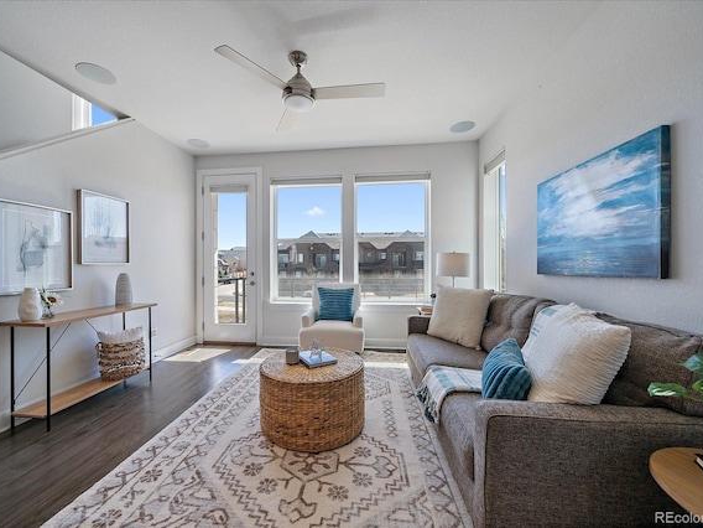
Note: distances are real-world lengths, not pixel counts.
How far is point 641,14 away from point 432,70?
1.22 m

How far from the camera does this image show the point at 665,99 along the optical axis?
1512 mm

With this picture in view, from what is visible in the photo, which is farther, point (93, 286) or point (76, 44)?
point (93, 286)

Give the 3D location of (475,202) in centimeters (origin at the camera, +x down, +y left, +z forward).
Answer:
(-80, -161, 409)

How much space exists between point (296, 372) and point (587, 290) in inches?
75.7

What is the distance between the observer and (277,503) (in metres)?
1.46

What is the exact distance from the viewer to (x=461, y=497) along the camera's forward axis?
1541 mm

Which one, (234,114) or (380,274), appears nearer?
(234,114)

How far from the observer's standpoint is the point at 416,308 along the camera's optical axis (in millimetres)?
4080

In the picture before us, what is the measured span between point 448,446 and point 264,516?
964 millimetres

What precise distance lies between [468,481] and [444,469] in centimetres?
42

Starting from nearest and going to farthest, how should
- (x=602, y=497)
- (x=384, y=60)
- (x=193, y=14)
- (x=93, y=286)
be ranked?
(x=602, y=497) → (x=193, y=14) → (x=384, y=60) → (x=93, y=286)

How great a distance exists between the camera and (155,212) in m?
3.60

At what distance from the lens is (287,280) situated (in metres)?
4.42

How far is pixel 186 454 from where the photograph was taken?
1820 millimetres

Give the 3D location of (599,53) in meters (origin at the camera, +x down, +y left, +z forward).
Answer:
(-1.24, -1.46, 1.89)

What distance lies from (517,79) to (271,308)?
370 cm

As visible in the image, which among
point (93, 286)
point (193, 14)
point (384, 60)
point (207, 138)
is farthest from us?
point (207, 138)

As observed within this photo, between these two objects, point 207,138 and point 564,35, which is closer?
point 564,35

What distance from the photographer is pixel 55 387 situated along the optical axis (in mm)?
2414

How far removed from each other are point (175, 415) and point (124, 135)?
2.84 metres

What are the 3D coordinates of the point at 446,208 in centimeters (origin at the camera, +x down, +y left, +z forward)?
(-72, -123, 411)

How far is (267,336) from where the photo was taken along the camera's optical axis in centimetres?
428
